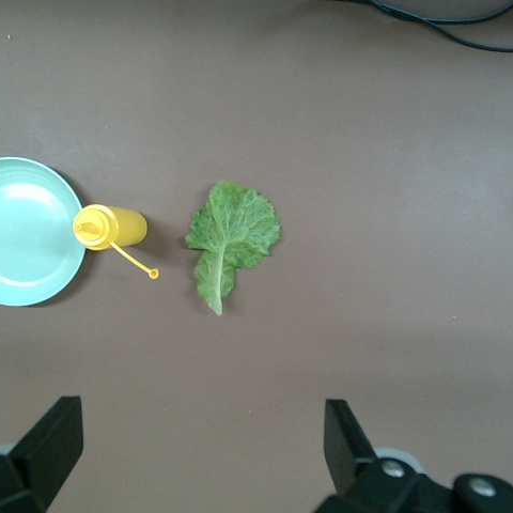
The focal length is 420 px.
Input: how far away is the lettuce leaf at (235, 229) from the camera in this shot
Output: 0.55 metres
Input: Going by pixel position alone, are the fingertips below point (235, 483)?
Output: No
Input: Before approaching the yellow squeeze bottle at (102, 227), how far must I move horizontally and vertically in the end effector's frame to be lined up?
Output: Left: 0.12 metres / up: 0.06 metres
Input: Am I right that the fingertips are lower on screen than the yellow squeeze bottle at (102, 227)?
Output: Yes
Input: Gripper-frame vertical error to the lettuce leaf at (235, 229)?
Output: Up: 0.05 metres
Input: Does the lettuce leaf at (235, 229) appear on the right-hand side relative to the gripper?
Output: Yes
